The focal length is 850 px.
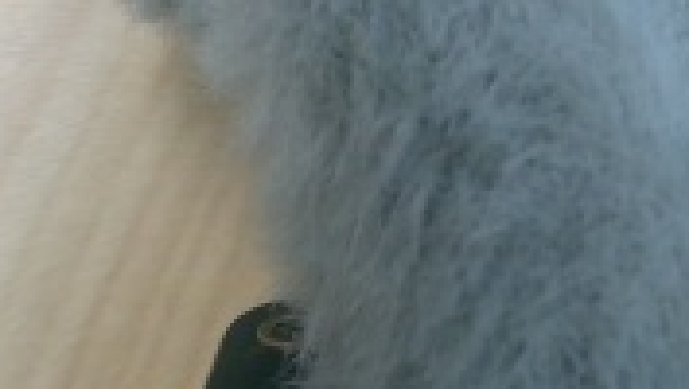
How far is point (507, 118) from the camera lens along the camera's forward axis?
0.066 metres

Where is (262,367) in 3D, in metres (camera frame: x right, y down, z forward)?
(-0.007, 0.016, 0.079)

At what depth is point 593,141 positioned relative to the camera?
0.216 feet

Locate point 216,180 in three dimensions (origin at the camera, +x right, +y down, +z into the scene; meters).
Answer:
(-0.019, -0.002, 0.134)

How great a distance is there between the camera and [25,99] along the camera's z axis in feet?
0.435

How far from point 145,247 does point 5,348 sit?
23mm

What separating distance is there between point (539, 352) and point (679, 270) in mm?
14

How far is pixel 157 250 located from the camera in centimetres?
13.1

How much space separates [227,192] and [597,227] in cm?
8.0

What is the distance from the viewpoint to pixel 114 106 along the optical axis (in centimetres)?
13.4

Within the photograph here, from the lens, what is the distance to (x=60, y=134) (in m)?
0.132

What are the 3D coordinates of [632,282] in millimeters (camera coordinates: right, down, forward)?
(22, 7, 63)

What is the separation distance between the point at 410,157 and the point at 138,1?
8.2 centimetres

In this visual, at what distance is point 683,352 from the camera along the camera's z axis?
62 millimetres

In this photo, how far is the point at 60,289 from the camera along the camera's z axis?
0.420 ft

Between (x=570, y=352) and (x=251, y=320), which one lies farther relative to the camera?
(x=251, y=320)

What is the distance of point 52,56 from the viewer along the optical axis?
134 millimetres

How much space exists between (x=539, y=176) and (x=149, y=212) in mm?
80
